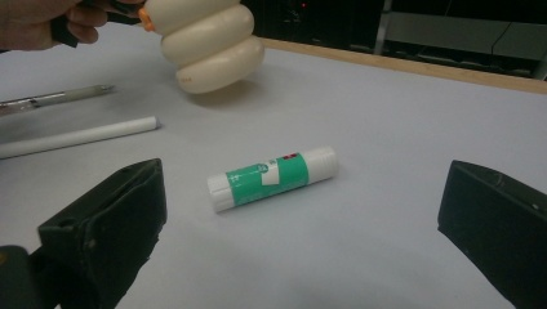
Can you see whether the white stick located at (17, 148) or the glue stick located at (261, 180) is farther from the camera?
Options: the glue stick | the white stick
the white stick
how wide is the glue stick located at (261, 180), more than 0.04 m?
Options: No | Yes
No
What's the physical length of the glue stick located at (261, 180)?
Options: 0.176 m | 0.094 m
0.094 m
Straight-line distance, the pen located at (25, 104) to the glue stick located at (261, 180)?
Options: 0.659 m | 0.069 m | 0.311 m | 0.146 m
0.311 m
